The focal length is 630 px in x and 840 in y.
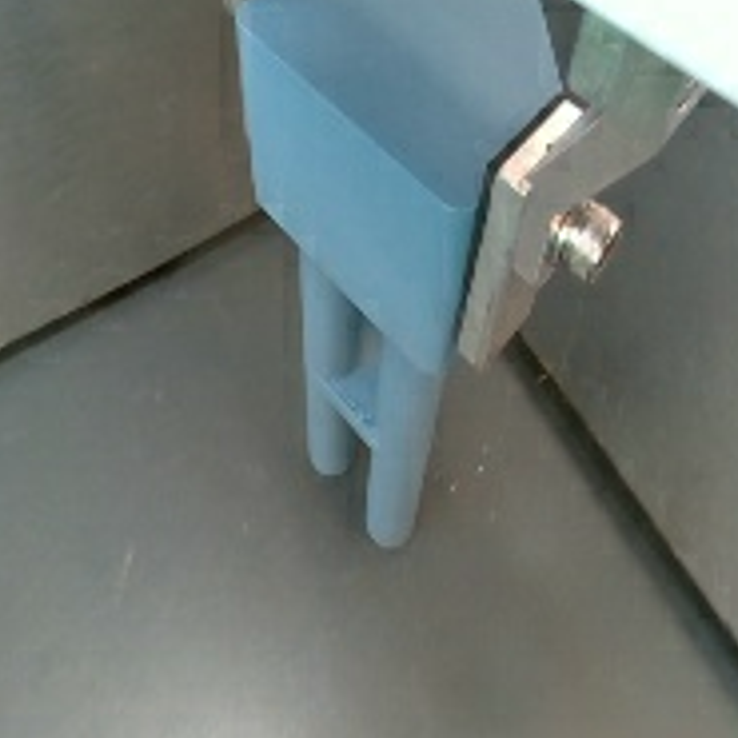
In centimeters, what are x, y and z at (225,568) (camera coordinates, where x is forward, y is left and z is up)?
(23.2, 5.4, -5.6)

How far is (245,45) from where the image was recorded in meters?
0.139

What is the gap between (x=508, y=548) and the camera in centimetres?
24.2

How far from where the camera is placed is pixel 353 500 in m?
0.247

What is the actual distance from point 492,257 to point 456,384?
15.4 centimetres

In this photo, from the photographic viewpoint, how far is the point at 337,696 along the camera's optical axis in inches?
8.55

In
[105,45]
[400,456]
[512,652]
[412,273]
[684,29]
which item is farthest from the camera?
[105,45]

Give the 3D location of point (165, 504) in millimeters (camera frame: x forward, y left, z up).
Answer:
(241, 79, -40)

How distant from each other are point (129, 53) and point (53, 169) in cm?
4.9

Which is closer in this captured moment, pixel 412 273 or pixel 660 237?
pixel 412 273

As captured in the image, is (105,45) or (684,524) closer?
(684,524)

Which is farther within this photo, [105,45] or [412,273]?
[105,45]

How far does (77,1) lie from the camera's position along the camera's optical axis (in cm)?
24.6

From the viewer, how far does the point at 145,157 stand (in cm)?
26.7

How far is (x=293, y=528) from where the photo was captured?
240 millimetres

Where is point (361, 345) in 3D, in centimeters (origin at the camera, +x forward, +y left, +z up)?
(21.6, 0.3, 0.6)

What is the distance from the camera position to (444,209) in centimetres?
11.6

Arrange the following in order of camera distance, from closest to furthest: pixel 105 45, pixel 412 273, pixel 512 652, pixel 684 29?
1. pixel 684 29
2. pixel 412 273
3. pixel 512 652
4. pixel 105 45

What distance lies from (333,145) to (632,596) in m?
0.179

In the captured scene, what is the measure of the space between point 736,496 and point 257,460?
174 mm

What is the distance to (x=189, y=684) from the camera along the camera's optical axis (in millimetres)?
216

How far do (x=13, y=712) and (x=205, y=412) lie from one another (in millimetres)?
104

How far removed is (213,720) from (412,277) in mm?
144
